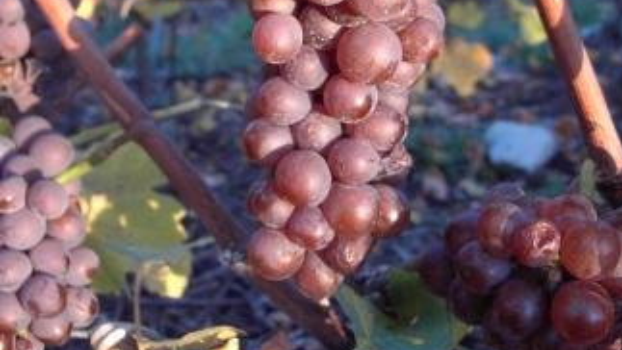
Taking 0.7 m as the threshold, is point 534,227 beyond it from the camera?
(1) No (2) Yes
-> 1
camera to the ripe grape bunch at 336,64 distance pls
(1) 0.950 m (2) 0.446 m
-> 2
Say the depth of the green leaf at 135,225.
(1) 0.297 m (2) 0.420 m (3) 0.594 m
-> 3
Depth-wise, point 12,50 or point 570,260: which comes first?
(1) point 570,260 (2) point 12,50
-> 1
How far is point 137,235 from me, looking through this camera?
(1) 0.594 m (2) 0.423 m
-> 1
How far off is the green leaf at 135,225 from the ripe grape bunch at 336,64?
(1) 0.086 m (2) 0.170 m
-> 2
Roughly how far is point 12,50 from point 570,260 in the actual scene?
(1) 0.128 m (2) 0.335 m (3) 0.207 m (4) 0.542 m
-> 3
